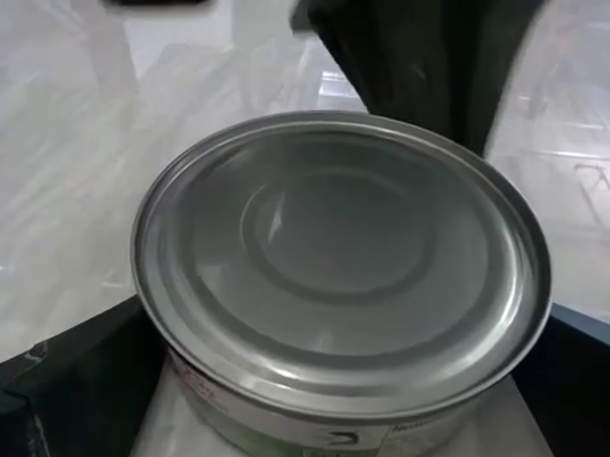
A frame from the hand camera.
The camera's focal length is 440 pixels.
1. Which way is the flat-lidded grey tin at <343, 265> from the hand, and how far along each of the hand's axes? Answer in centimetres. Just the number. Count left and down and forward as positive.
(0.2, -2.0, -1.4)
